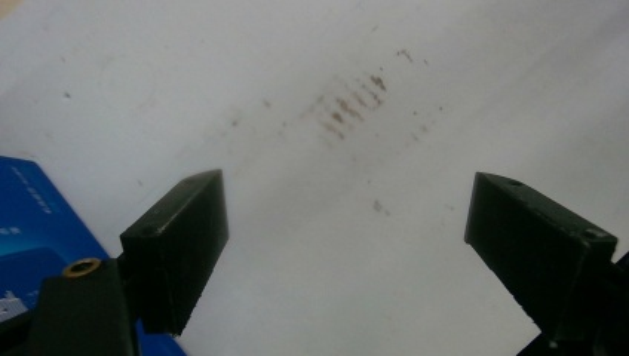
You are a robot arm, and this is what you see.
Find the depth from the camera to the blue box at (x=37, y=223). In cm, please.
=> 22.8 cm.
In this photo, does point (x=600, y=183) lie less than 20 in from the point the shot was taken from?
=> Yes.
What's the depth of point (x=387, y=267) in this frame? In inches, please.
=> 10.3 in.
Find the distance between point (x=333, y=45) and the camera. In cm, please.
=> 27.4 cm.
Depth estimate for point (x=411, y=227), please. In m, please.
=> 0.263 m.
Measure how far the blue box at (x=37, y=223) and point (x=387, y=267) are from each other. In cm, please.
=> 26.2 cm.
